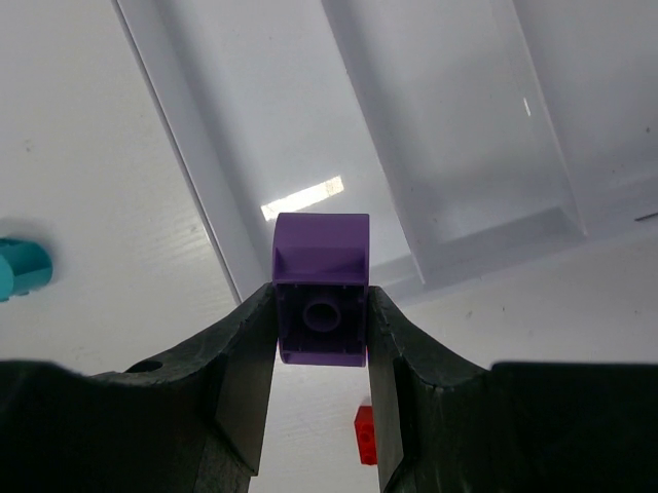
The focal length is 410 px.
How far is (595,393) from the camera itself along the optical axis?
0.032 metres

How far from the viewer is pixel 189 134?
0.856ft

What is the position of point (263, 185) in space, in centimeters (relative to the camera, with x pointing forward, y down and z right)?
(25.8, -3.8, -4.7)

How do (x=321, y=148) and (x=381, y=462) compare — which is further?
(x=321, y=148)

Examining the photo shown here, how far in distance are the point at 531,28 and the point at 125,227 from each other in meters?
0.286

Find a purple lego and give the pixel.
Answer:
[321,288]

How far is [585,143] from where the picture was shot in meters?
0.210

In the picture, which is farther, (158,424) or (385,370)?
(385,370)

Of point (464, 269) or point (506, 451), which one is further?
point (464, 269)

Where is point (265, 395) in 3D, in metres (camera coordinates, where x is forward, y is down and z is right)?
(0.121, 0.046, -0.021)

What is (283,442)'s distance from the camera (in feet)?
0.980

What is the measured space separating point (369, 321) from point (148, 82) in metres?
0.236

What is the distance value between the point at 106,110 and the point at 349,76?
6.79 inches

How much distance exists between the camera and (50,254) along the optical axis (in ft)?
1.031

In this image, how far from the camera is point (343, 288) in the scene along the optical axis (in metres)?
0.135

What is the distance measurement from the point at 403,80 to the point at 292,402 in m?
0.226

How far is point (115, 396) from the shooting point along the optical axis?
0.144ft

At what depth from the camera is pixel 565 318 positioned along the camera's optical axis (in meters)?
0.234
